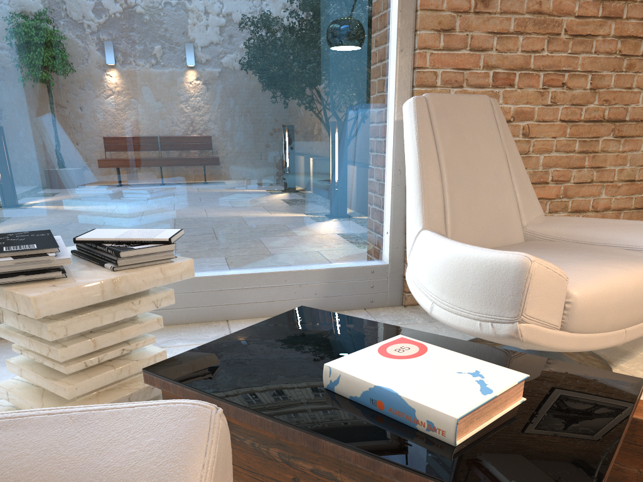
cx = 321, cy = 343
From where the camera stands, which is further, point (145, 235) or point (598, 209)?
point (598, 209)

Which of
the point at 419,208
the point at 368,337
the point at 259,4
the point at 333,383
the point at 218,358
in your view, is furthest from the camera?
the point at 259,4

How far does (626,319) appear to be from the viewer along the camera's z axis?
1735mm

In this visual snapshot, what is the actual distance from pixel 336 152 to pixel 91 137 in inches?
42.1

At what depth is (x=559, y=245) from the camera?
7.06 ft

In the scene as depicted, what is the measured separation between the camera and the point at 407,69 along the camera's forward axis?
8.04 feet

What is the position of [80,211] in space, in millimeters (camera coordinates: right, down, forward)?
(-1055, -573, 2392)

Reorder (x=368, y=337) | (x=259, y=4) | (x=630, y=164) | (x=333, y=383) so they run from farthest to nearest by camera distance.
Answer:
(x=630, y=164)
(x=259, y=4)
(x=368, y=337)
(x=333, y=383)

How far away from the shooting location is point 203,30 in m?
2.26

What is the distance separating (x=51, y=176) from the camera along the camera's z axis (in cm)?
232

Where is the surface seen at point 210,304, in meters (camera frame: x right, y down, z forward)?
(-0.53, -0.19, 2.61)

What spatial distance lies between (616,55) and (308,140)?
5.07 feet

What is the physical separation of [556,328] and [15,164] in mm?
2182

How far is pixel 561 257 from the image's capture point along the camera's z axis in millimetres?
1887

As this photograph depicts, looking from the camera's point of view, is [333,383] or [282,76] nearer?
[333,383]

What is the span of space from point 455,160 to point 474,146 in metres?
0.13

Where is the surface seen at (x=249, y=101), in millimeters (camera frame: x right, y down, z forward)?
(-315, -1058, 2401)

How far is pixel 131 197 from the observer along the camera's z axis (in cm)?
242

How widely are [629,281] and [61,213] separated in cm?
222

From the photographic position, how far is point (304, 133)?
8.21 ft

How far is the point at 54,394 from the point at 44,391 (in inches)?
1.6

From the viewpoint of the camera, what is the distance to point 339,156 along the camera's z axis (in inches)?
101

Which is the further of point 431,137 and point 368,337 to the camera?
point 431,137
